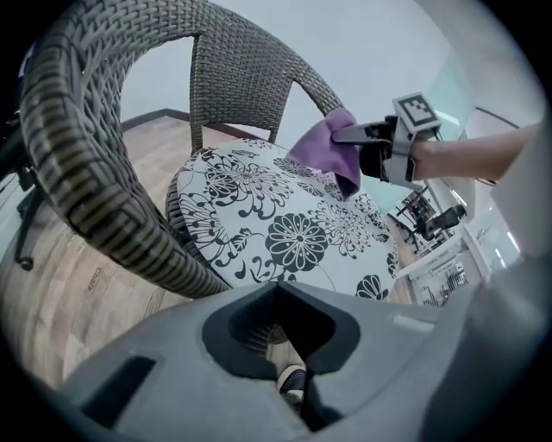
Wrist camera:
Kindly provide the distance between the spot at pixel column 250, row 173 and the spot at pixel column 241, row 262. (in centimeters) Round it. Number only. 16
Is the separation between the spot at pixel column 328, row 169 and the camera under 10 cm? Nope
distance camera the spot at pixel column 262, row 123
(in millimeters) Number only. 309
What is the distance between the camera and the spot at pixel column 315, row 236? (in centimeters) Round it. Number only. 16
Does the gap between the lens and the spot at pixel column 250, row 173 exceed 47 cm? Nope
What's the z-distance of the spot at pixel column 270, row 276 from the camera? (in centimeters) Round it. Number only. 11
